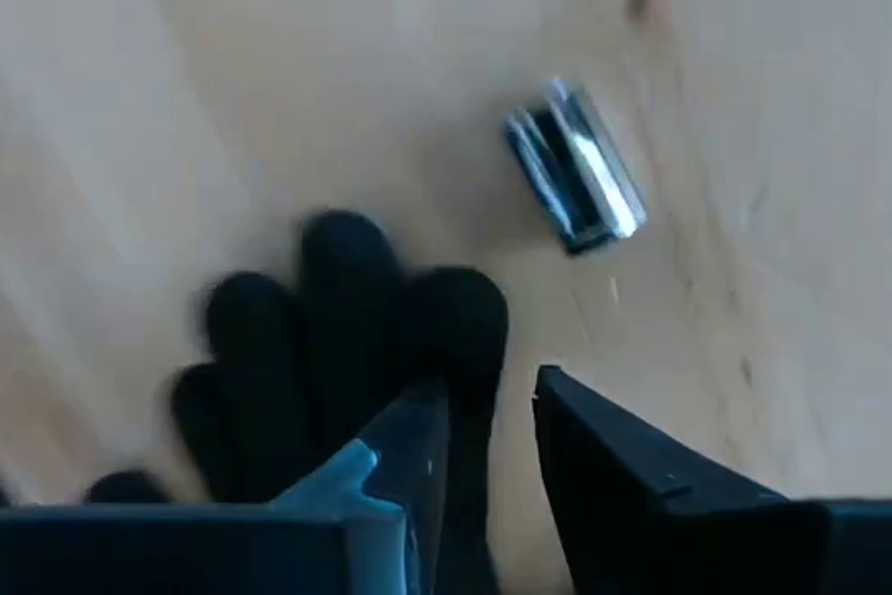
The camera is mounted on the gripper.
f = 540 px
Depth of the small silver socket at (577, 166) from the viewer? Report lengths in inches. 3.7 in
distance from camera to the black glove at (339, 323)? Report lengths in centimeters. 10.9 cm
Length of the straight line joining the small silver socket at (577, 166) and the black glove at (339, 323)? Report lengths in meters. 0.055 m
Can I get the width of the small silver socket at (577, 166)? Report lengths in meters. 0.017 m
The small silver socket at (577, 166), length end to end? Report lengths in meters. 0.028 m
